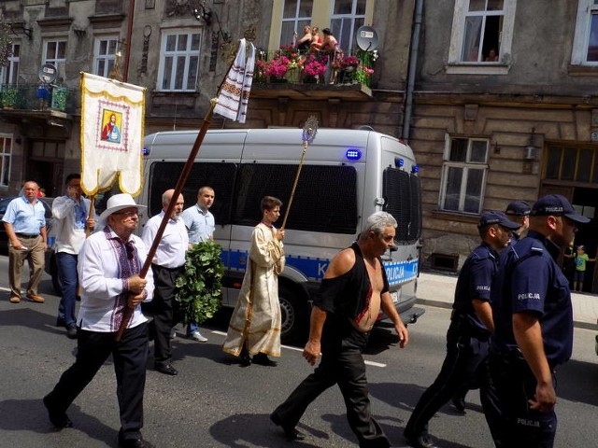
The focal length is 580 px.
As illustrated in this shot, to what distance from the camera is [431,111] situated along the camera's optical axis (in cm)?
1520

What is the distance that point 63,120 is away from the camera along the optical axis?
21188mm

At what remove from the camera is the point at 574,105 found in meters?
13.6

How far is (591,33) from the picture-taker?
13.8 metres

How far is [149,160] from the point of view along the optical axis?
27.5ft

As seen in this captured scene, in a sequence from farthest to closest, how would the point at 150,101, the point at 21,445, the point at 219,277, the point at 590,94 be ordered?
the point at 150,101, the point at 590,94, the point at 219,277, the point at 21,445

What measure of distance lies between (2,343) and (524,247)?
539 cm

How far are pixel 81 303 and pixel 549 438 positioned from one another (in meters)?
2.95

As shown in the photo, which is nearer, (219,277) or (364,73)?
(219,277)

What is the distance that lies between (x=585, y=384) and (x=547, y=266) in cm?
420

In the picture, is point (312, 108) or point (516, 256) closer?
point (516, 256)

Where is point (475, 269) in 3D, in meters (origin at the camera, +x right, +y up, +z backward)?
(1.27, -0.33, -4.19)

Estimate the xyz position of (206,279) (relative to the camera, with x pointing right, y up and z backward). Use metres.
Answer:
(-0.99, -0.59, -6.18)

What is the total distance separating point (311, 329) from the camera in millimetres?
3816

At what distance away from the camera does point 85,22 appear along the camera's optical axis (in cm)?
2125

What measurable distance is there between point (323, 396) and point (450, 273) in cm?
1045

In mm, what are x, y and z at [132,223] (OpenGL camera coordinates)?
(-1110, 3, -3871)

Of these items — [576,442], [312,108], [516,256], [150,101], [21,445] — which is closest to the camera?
[516,256]

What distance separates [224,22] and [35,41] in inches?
351

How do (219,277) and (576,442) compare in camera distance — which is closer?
(576,442)

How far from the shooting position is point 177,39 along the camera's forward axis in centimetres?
1938

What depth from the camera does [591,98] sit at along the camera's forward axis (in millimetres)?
13414

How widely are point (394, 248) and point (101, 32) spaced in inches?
747
